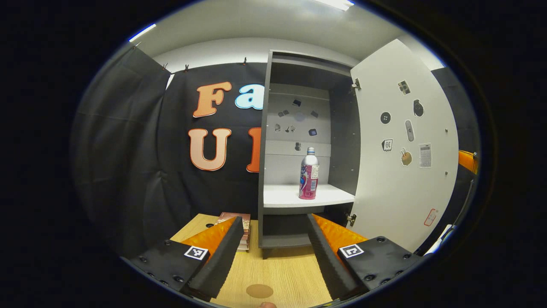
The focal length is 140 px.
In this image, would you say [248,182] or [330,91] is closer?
[330,91]

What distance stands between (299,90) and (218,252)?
2.765ft

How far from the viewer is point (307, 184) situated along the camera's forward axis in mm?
457

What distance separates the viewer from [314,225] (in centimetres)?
11.8

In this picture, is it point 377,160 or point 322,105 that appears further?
point 322,105

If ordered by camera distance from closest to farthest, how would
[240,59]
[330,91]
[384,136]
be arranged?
[384,136]
[330,91]
[240,59]

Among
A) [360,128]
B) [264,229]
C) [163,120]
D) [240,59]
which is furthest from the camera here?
[240,59]

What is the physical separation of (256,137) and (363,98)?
0.653m

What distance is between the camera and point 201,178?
0.833 meters

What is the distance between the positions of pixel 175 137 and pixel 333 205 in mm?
1101

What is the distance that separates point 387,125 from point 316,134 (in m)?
0.430

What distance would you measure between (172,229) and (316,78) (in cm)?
148.2

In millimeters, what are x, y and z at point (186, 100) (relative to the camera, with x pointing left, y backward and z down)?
(648, -805, -479)

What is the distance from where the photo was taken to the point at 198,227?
63.0 centimetres

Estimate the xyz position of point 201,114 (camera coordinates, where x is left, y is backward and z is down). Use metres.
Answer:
(0.498, -0.823, -0.335)

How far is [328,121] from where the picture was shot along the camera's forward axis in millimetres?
714

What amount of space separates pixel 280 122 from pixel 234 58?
85.4 cm

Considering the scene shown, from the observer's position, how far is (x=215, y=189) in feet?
2.728

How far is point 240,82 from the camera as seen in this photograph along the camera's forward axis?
2.835ft

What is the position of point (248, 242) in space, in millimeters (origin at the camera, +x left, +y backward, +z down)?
(123, -569, 509)

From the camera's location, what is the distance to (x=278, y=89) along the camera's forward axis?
698 millimetres

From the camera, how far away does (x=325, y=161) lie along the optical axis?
702mm

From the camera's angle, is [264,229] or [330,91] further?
[330,91]
